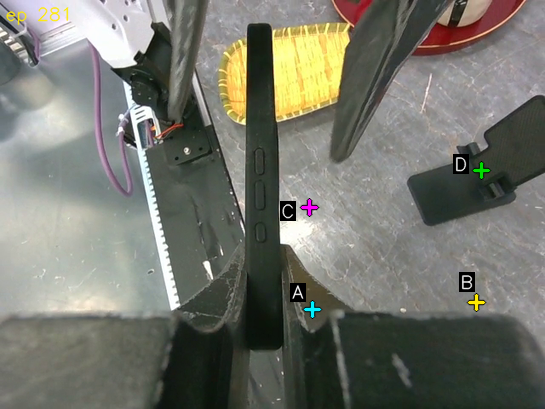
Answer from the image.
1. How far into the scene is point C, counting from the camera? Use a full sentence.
As far as I can tell, point C is 18in from the camera.
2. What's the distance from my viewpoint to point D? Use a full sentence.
The picture puts point D at a depth of 15in.
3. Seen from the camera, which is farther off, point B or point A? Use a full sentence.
Between point B and point A, the greater distance from the camera belongs to point B.
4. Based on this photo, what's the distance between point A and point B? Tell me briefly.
Straight-line distance, point A to point B: 15in.
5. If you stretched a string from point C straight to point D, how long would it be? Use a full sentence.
The vector from point C to point D has a length of 8in.
